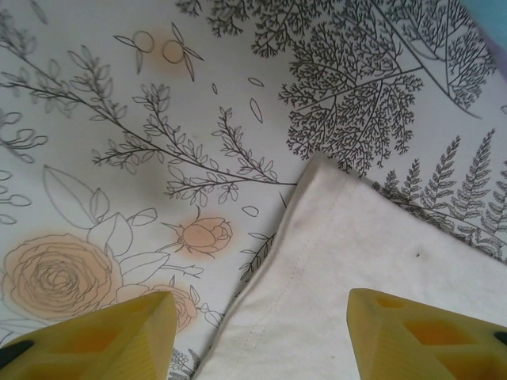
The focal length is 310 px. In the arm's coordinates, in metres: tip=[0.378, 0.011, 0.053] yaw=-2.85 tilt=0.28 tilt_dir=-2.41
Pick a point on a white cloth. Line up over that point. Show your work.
White cloth: at (344, 239)
Going straight down, the gripper lands at: (238, 245)
Gap right in the image ≈ 0.048 m
Gap up in the image ≈ -0.004 m
Image right, in the arm's axes = (cos(yaw), sin(yaw)) = (cos(-2.85), sin(-2.85)) = (-0.958, -0.287)
Image up, in the arm's axes = (-sin(yaw), cos(yaw)) = (0.287, -0.958)
Move = gap right · image right + gap up · image up = 0.048 · (-0.958, -0.287) + (-0.004) · (0.287, -0.958) = (-0.047, -0.010) m
Goal = tip + move = (0.378, 0.011) + (-0.047, -0.010) = (0.331, 0.001) m
Length of the move = √((-0.047)² + (-0.010)²) = 0.048 m
Lined up before moving (within 0.02 m)? 0.048 ≥ 0.02, so no
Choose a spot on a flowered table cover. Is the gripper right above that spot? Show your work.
Flowered table cover: at (164, 123)
Going straight down, the gripper lands at: (238, 245)
Gap right in the image ≈ -0.024 m
Gap up in the image ≈ 0.051 m
Image right, in the arm's axes = (cos(yaw), sin(yaw)) = (cos(-2.85), sin(-2.85)) = (-0.958, -0.287)
Image up, in the arm's axes = (-sin(yaw), cos(yaw)) = (0.287, -0.958)
Move = gap right · image right + gap up · image up = -0.024 · (-0.958, -0.287) + 0.051 · (0.287, -0.958) = (0.038, -0.042) m
Goal = tip + move = (0.378, 0.011) + (0.038, -0.042) = (0.416, -0.031) m
Length of the move = √(0.038² + (-0.042)²) = 0.057 m
Lined up (within 0.02 m)? 0.057 ≥ 0.02, so no
